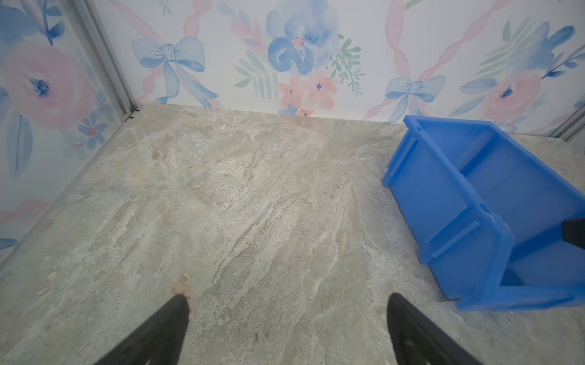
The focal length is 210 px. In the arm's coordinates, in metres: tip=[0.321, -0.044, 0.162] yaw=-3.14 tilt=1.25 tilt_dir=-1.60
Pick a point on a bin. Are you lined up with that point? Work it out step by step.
Bin: pixel (470, 203)
Where the gripper would land if it went straight down: (272, 356)
Offset right in the image ≈ 0.197 m
Offset up in the image ≈ 0.107 m
Image right, in the arm's axes = (cos(yaw), sin(yaw)) = (cos(-3.14), sin(-3.14)) = (-1.000, -0.002)
Image up, in the arm's axes = (-sin(yaw), cos(yaw)) = (0.002, -1.000)
Move = offset right × image right + offset up × image up = 0.197 × (-1.000, -0.002) + 0.107 × (0.002, -1.000) = (-0.197, -0.107) m
Goal = tip + move = (0.321, -0.044) + (-0.197, -0.107) = (0.124, -0.151) m
Length of the move = √((-0.197)² + (-0.107)²) = 0.224 m
Lined up (within 0.02 m)? 0.224 ≥ 0.02, so no
